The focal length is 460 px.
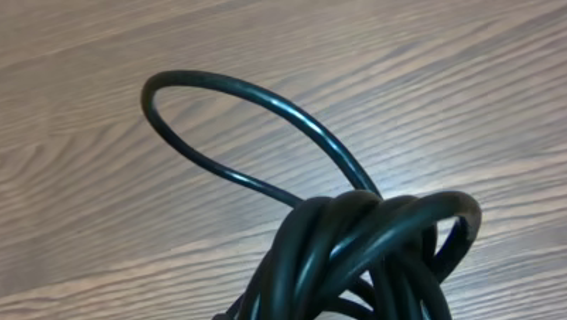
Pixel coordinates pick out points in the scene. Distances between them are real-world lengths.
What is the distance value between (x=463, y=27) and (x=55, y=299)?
39.9 centimetres

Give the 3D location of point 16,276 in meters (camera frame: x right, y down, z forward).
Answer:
(-0.212, 0.093, 0.351)

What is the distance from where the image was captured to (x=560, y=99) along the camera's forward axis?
37.2cm

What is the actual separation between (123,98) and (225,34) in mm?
106

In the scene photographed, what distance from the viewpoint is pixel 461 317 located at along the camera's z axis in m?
0.32

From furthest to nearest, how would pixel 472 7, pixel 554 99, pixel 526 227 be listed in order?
pixel 472 7
pixel 554 99
pixel 526 227

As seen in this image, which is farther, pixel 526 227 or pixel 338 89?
pixel 338 89

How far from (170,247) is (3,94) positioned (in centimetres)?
21.8

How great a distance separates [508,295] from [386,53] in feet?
0.69

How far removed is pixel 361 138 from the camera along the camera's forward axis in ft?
1.22

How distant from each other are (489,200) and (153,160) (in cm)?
26.5

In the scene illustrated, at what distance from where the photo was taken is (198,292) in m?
0.34

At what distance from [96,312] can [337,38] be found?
0.972ft

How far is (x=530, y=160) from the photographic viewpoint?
1.171ft

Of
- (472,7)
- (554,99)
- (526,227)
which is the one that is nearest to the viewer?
(526,227)

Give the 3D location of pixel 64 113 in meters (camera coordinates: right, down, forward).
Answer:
(-0.193, -0.040, 0.397)

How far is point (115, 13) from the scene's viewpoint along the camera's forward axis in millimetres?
429

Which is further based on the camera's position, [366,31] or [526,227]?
[366,31]

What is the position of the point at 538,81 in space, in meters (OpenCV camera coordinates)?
(0.204, -0.063, 0.379)

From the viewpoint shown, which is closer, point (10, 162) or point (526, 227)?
point (526, 227)

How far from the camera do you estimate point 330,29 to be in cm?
40.7

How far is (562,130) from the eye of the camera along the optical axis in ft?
1.19

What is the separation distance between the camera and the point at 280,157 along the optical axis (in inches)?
14.58
